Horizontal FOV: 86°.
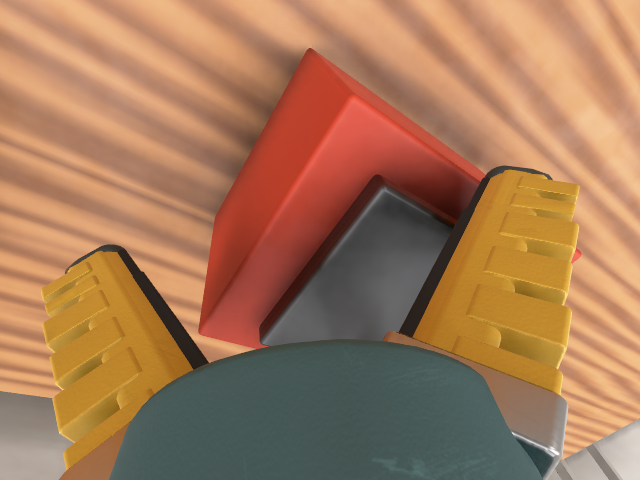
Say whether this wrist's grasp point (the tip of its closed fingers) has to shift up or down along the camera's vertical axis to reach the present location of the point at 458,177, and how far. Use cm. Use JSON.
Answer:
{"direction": "up", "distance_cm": 2.2}

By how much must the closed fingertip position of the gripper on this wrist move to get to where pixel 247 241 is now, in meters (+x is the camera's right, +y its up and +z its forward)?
(-0.022, 0.000, 0.010)

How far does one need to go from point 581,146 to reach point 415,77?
0.130m

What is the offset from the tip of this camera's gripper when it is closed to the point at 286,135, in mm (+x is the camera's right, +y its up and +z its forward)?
(-9, 43, 19)

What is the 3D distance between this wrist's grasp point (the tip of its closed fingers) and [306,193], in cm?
1.8

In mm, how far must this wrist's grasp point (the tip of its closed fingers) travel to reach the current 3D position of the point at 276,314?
33

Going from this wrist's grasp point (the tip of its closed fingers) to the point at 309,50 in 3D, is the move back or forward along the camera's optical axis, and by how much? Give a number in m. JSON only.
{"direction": "forward", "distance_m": 0.042}

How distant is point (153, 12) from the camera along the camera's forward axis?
0.148m

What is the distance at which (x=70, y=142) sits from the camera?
0.174 metres

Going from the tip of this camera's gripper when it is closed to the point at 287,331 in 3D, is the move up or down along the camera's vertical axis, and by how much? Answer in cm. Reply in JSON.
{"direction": "down", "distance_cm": 3.4}

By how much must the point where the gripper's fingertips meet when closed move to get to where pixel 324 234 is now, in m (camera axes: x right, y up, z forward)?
(0.006, 0.003, 0.003)

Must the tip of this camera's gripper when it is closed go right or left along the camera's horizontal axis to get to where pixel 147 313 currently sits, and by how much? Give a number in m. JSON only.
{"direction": "left", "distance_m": 0.037}

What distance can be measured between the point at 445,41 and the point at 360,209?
12.4 cm

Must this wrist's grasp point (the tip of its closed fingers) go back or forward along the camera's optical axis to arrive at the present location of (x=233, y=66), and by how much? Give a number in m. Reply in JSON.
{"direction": "forward", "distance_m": 0.047}

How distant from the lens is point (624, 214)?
0.885 ft

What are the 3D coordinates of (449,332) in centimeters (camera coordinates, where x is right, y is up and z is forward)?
(2.4, -1.7, 6.3)

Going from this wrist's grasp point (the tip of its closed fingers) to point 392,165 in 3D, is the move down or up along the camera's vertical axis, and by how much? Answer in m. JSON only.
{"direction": "up", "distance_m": 0.025}

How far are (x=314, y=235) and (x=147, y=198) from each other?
12.6 centimetres

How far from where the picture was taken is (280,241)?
0.120m

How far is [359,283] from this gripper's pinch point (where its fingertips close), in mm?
24
